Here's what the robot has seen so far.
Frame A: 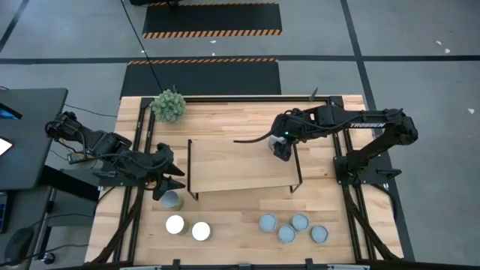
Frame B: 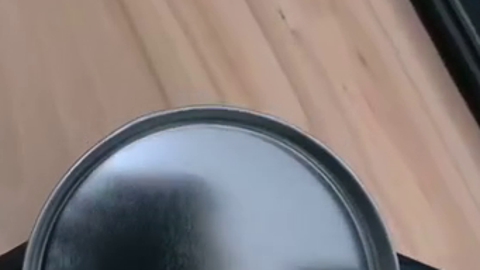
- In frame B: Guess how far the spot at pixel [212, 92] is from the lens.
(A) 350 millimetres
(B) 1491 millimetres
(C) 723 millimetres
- A
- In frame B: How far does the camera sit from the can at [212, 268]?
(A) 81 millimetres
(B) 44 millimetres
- A
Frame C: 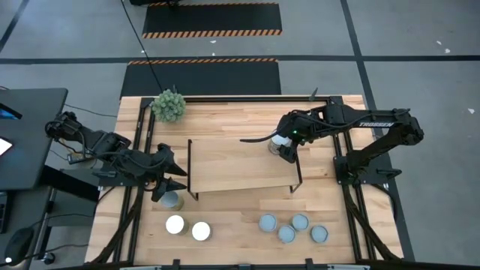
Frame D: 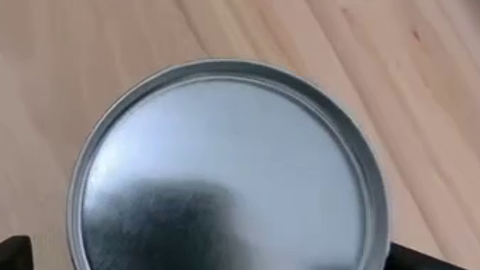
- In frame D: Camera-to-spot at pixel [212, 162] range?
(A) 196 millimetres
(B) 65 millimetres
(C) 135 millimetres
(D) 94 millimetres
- D
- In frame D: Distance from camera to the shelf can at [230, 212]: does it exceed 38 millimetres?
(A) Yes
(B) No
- A
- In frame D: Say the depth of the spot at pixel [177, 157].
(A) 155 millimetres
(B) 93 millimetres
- B
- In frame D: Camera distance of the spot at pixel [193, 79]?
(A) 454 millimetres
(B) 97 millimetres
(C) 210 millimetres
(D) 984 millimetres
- B
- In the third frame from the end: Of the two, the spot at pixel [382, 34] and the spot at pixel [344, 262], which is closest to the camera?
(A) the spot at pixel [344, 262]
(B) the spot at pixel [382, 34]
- A
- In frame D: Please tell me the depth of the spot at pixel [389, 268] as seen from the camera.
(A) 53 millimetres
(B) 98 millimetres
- B
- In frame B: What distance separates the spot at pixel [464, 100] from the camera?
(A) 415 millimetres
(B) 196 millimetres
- A
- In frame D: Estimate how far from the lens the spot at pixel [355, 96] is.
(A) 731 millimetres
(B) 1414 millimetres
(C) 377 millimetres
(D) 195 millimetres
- C
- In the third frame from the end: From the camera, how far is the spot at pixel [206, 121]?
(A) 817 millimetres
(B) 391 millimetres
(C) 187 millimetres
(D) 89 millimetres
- D
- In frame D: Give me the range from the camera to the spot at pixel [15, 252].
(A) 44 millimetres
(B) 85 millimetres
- B
